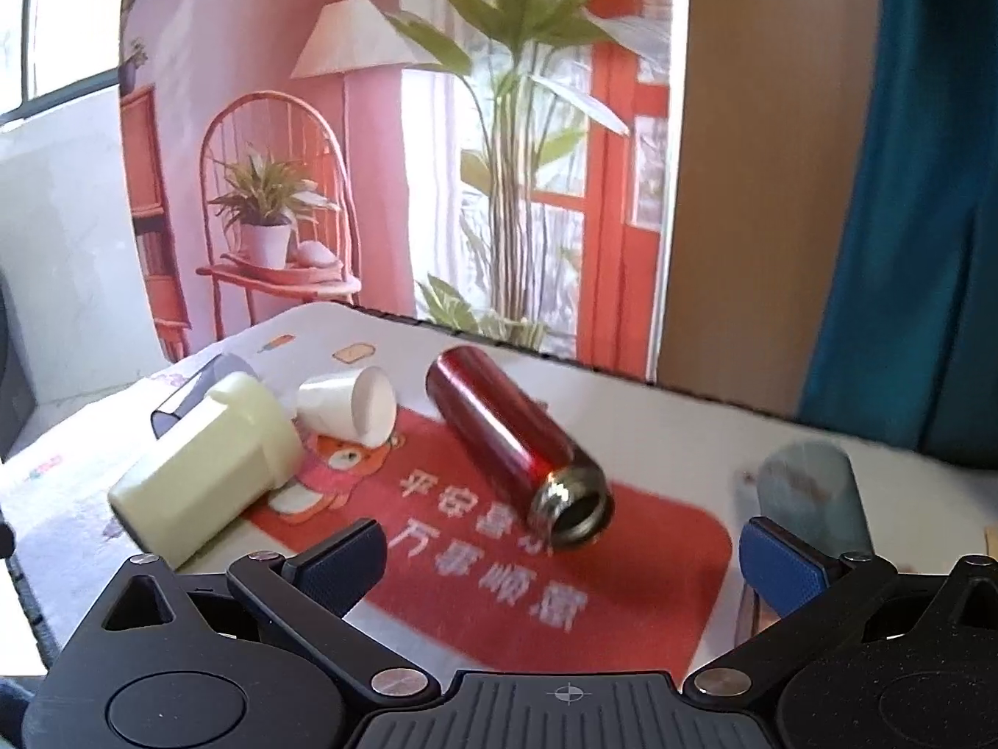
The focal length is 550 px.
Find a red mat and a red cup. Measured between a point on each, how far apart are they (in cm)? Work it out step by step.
Red mat: at (530, 585), depth ≈ 31.3 cm
Red cup: at (515, 445), depth ≈ 34.8 cm
Offset in the image plane ≈ 8.2 cm
Depth offset = 34.8 − 31.3 = 3.5 cm
Distance = √(offset in the image plane² + depth offset²) = √(8.2² + 3.5²) = 8.9 cm
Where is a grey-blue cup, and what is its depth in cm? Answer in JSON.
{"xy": [813, 489], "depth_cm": 30.5}
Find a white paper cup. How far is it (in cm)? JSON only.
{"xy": [350, 405], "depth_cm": 38.9}
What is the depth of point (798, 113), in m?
0.443
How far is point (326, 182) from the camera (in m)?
0.797
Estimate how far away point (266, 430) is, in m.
0.329
